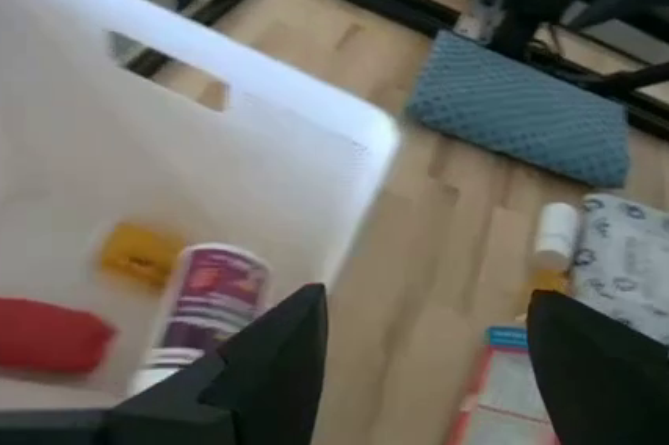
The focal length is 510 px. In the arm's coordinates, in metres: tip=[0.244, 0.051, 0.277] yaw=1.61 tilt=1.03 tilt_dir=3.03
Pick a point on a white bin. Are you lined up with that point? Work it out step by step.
White bin: pixel (38, 148)
Spot straight below the gripper: below the picture
Offset right in the picture ≈ -0.221 m
Offset up in the picture ≈ 0.219 m
Picture right, in the arm's axes = (cos(yaw), sin(yaw)) = (cos(1.61), sin(1.61)) = (-0.039, 0.999)
Picture up, in the arm's axes = (-sin(yaw), cos(yaw)) = (-0.999, -0.039)
Move = offset right × picture right + offset up × picture up = -0.221 × (-0.039, 0.999) + 0.219 × (-0.999, -0.039) = (-0.210, -0.229) m
Target = tip + move = (0.244, 0.051) + (-0.210, -0.229) = (0.034, -0.178) m
Distance to move = √((-0.210)² + (-0.229)²) = 0.311 m
Lined up (within 0.02 m)? 0.311 ≥ 0.02, so no
